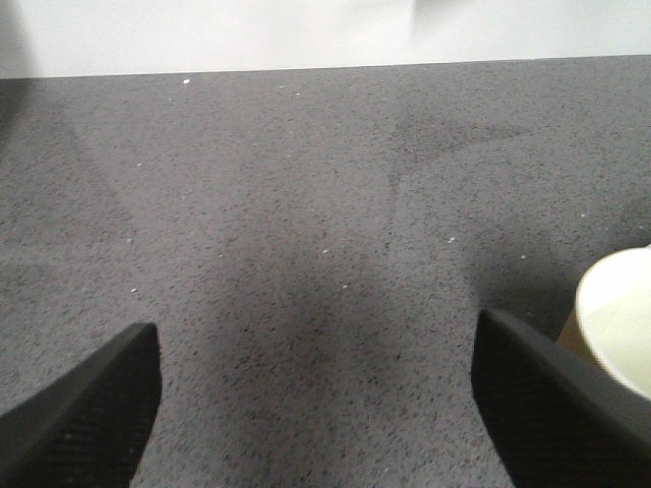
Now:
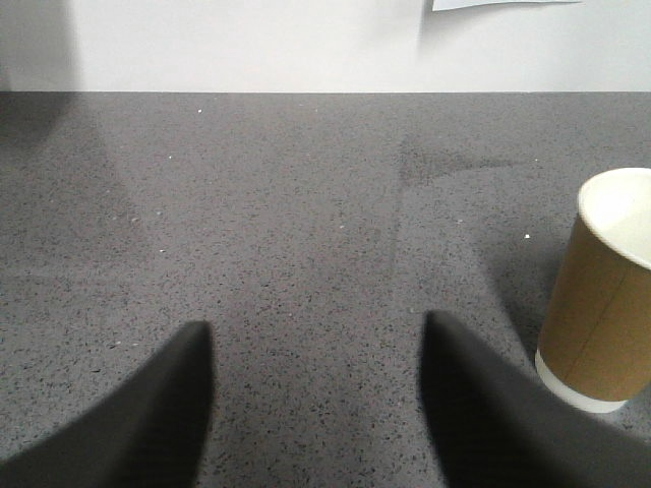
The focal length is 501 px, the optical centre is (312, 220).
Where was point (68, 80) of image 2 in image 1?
[22, 66]
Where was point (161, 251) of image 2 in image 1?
[131, 290]
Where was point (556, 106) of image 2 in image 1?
[562, 78]
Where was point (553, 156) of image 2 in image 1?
[555, 146]
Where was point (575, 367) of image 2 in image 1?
hidden
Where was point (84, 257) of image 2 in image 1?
[51, 301]
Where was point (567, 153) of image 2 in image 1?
[570, 142]
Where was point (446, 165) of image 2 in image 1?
[438, 163]
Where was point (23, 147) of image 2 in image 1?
out of view
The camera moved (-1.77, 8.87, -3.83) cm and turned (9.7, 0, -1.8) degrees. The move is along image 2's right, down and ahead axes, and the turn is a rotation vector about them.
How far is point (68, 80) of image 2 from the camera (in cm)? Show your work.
Same point in image 1: (22, 66)
Lens distortion: small
Corrected for the turn = (22, 66) rotated by (-9.7, 0, 1.8) degrees = (36, 146)
Parallax in y = 146 - 80 = 66 px
Pixels from centre = 146 - 220 = -74 px
Depth = (focal length * move down - pixels from centre * move ahead) / parallax = (501 * 8.87 - (-74) * (-3.83)) / 66 = (4443.87 - 283.42) / 66 = 4160.45 / 66 = 63.0 cm
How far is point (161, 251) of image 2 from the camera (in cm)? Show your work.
Same point in image 1: (131, 290)
Lens distortion: small
Corrected for the turn = (131, 290) rotated by (-9.7, 0, 1.8) degrees = (121, 373)
Parallax in y = 373 - 251 = 122 px
Pixels from centre = 373 - 220 = 153 px
Depth = (focal length * move down - pixels from centre * move ahead) / parallax = (501 * 8.87 - 153 * (-3.83)) / 122 = (4443.87 - (-585.99)) / 122 = 5029.86 / 122 = 41.2 cm
